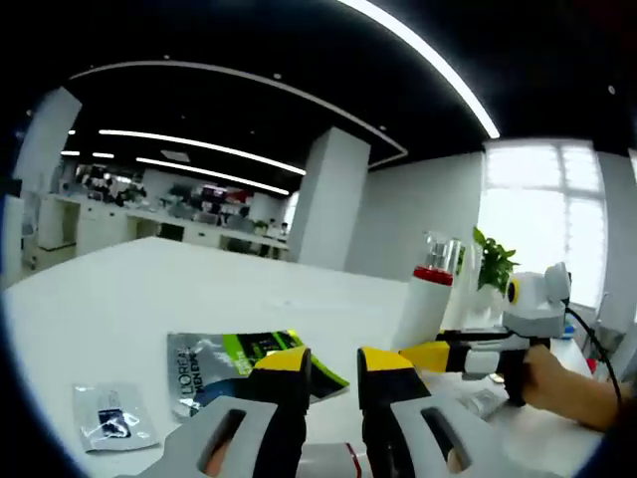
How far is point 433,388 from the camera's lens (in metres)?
0.182

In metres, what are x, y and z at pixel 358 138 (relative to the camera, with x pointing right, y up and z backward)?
(0.462, 1.750, -2.923)

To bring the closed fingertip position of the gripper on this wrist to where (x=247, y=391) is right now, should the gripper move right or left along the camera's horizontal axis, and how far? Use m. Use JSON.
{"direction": "left", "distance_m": 0.029}

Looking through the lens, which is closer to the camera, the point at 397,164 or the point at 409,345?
the point at 409,345

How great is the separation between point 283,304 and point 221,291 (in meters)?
0.119

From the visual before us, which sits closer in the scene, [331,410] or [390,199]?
[331,410]

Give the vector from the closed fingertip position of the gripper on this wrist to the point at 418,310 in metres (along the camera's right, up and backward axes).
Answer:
(0.090, -0.007, -0.064)

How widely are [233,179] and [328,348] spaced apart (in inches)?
204.67

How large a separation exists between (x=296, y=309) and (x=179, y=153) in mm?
5354

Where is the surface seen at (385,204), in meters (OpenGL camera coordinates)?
(0.981, 0.816, -3.504)

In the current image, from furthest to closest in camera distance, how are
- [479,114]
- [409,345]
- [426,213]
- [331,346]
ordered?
[426,213], [479,114], [331,346], [409,345]

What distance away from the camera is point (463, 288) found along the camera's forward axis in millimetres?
268

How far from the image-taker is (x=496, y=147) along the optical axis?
181.8 cm

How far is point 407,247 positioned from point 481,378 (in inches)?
116.76

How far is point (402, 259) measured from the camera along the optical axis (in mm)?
2958

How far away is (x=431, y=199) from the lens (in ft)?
8.796

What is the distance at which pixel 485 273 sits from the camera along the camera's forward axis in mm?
717

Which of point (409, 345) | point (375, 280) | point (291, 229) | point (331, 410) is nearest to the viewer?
point (331, 410)

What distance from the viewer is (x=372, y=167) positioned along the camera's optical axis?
401.8 cm

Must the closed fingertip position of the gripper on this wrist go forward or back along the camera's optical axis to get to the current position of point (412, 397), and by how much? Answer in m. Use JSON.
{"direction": "back", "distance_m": 0.066}

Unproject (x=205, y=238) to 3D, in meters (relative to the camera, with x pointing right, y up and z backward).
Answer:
(-1.269, 0.137, -1.905)

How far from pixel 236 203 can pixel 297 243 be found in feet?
8.818

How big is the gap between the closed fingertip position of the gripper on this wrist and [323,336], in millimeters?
175

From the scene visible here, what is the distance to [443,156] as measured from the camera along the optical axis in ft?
8.406

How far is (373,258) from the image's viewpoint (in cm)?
349.6

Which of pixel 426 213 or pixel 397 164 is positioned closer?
pixel 426 213

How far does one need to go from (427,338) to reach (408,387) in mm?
141
